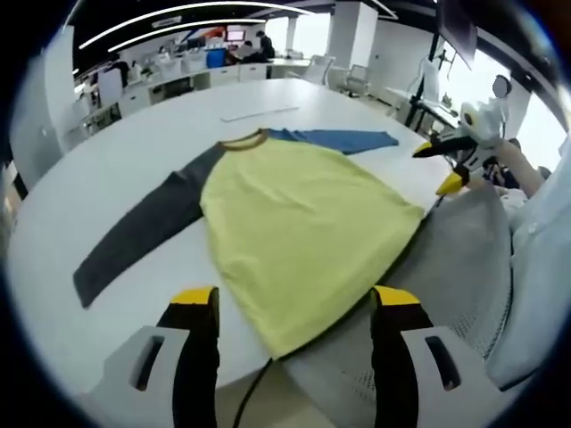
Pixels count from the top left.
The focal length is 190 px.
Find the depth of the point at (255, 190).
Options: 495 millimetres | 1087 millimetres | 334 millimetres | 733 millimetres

334 millimetres

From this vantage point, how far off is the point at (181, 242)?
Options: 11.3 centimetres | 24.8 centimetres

24.8 centimetres

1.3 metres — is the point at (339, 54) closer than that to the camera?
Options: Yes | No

No

